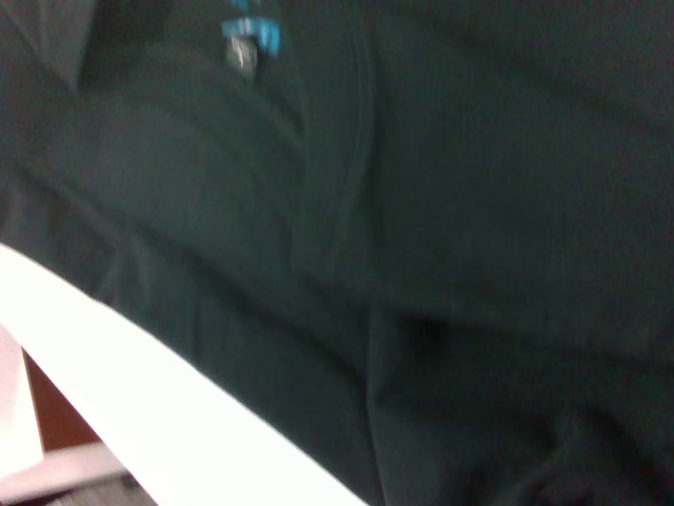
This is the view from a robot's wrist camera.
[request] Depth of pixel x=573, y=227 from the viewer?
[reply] 218 mm
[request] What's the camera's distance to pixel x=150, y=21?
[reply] 329 mm
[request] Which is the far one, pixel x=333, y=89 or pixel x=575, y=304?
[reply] Pixel x=333, y=89
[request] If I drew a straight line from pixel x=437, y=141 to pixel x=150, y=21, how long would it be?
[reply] 176 mm
